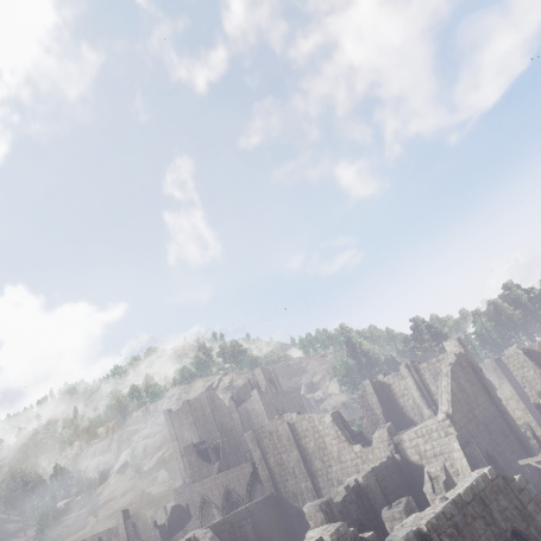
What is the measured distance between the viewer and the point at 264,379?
6899 cm

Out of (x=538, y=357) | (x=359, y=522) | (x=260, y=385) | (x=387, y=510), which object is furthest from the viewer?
(x=260, y=385)

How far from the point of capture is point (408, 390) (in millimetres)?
38614

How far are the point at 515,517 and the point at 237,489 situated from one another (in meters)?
31.2

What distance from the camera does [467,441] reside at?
87.9 ft

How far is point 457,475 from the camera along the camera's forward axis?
26649 mm

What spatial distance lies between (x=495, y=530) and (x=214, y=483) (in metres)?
34.4

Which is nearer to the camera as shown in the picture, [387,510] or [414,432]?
[387,510]

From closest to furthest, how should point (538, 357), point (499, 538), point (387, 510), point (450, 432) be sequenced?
1. point (499, 538)
2. point (387, 510)
3. point (450, 432)
4. point (538, 357)

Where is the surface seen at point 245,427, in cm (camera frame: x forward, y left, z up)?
(6381, 461, -2722)

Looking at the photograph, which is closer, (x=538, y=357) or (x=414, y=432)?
(x=414, y=432)

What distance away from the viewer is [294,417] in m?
35.9

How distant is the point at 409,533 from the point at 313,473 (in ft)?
79.5

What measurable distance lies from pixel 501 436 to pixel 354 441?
10.9 meters

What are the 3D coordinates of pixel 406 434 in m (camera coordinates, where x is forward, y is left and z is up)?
(29.00, -9.80, -12.41)

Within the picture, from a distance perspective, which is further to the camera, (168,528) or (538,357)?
(168,528)

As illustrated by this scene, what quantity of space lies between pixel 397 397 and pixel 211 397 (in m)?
38.5

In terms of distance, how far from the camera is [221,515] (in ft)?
134

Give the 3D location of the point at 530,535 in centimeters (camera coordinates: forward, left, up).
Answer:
(1578, -1007, -1054)

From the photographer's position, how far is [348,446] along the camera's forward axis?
1263 inches

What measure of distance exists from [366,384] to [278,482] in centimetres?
1312

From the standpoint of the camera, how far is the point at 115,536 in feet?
153

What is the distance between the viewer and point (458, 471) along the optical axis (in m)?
26.6
